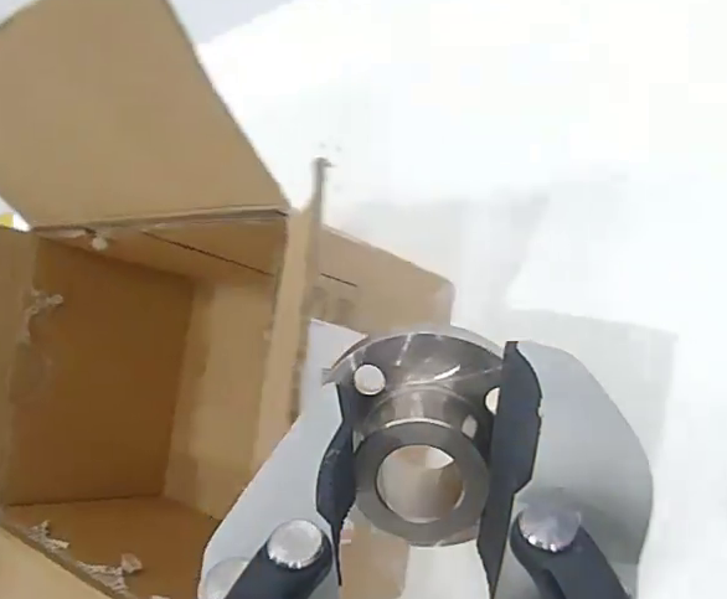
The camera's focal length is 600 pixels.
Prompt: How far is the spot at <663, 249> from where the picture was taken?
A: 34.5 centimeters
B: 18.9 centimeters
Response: A

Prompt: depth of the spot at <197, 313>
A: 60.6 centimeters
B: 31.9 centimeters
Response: A

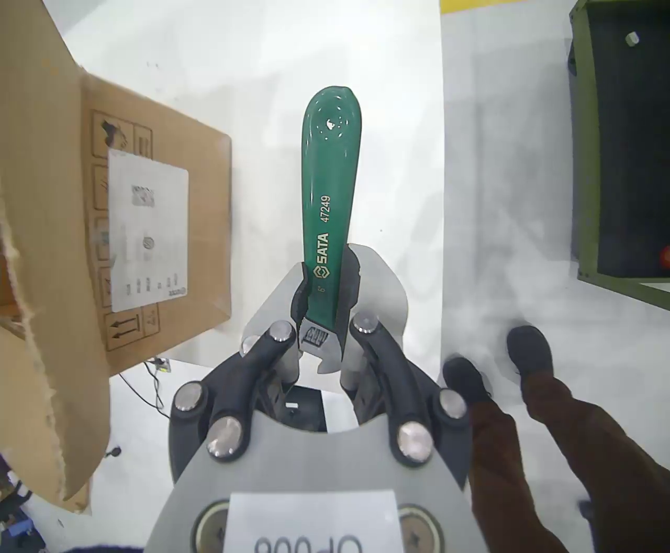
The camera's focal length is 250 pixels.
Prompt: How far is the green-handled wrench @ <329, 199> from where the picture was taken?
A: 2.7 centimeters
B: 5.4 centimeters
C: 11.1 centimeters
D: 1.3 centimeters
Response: C

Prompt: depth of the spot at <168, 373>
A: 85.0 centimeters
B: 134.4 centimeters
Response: B

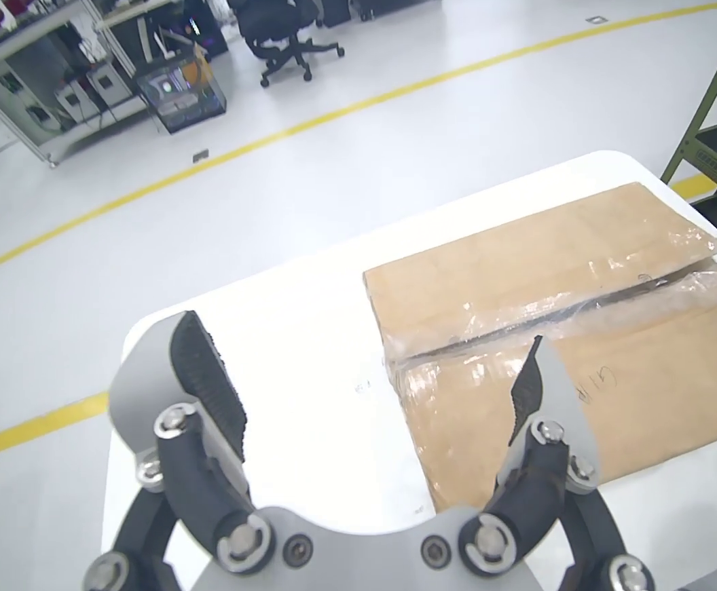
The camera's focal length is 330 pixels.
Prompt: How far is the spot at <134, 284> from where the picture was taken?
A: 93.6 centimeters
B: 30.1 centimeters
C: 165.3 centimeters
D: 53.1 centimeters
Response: C

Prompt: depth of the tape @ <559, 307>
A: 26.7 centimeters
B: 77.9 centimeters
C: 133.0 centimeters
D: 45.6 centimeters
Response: A

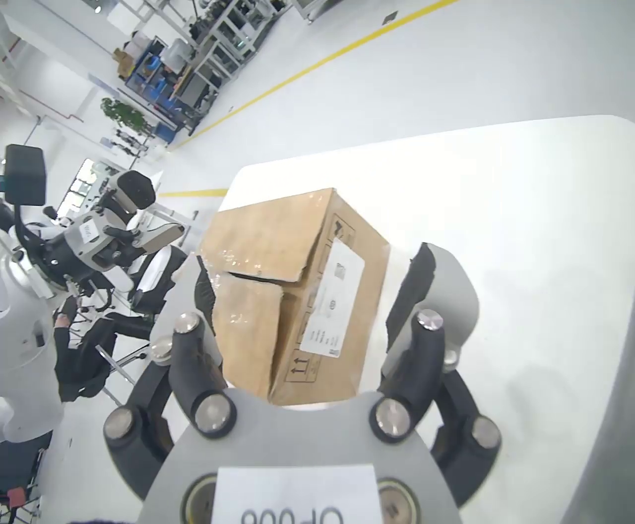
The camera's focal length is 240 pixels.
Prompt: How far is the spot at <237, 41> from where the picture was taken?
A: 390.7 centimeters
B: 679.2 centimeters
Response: A

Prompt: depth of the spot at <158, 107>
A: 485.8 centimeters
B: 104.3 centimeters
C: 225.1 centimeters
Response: A

